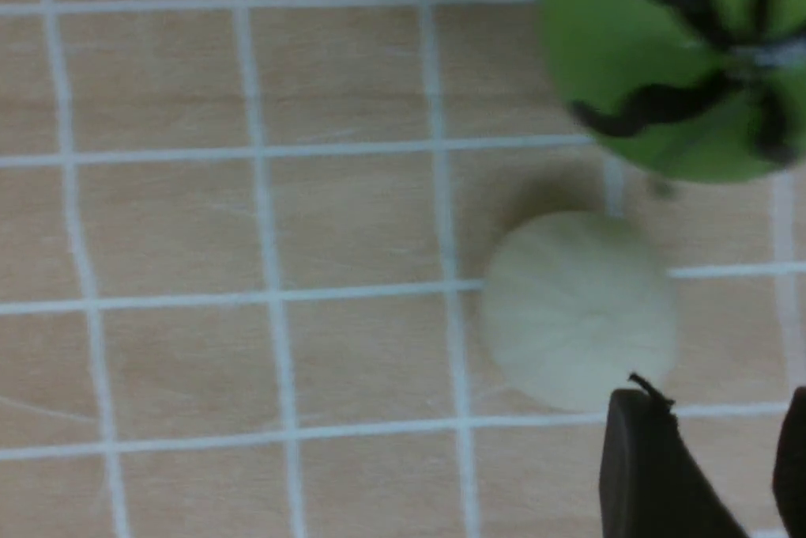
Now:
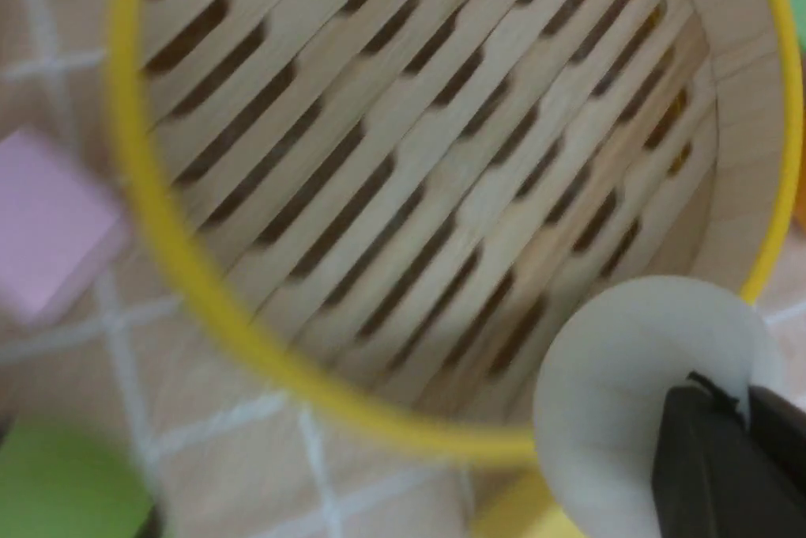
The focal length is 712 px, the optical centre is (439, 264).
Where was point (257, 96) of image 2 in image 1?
out of view
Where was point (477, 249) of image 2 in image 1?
out of view
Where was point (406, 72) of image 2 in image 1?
out of view
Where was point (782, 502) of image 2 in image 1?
on the gripper
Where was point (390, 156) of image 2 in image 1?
out of view
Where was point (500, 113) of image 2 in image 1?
out of view
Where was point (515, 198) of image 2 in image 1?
out of view
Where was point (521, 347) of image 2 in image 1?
out of view
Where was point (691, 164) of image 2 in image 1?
out of view
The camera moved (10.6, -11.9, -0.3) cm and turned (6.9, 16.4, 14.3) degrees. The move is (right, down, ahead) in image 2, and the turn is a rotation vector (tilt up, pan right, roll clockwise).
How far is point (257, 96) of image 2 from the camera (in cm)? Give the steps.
Match in image 1: out of view, so can't triangulate
Depth ≈ 22.7 cm
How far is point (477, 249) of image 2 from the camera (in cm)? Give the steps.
Match in image 1: out of view, so can't triangulate
Depth ≈ 24.5 cm
